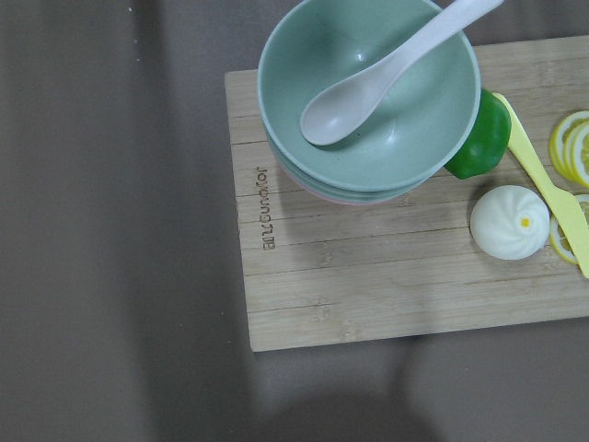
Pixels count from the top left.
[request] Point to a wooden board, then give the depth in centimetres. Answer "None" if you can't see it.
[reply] (368, 277), 36.1 cm
